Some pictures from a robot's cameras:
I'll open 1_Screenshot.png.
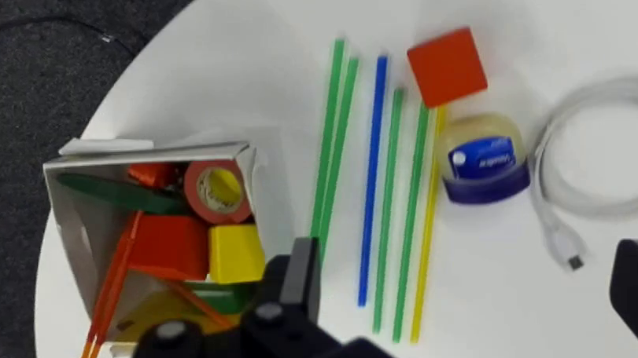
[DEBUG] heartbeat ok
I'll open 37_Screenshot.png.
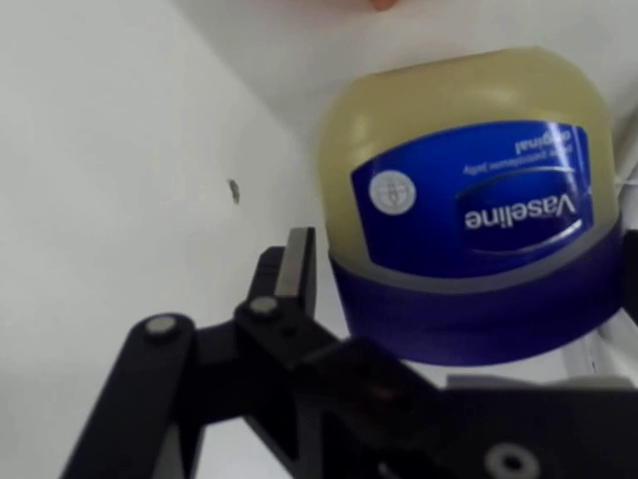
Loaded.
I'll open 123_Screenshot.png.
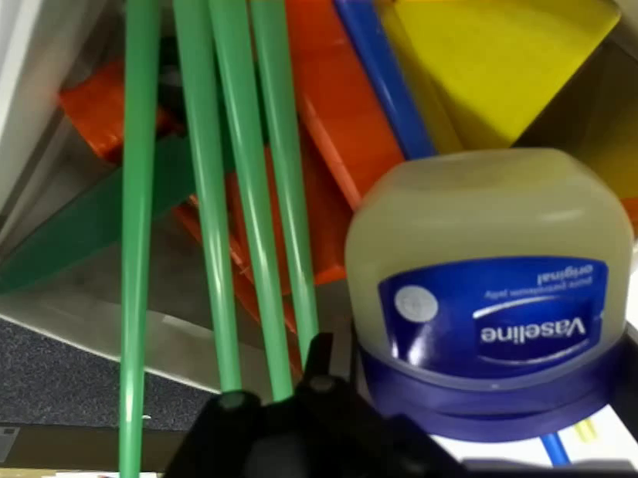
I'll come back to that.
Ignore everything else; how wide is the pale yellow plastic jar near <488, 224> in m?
about 0.069 m
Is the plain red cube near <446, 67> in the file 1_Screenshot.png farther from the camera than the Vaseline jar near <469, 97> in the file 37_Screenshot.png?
yep
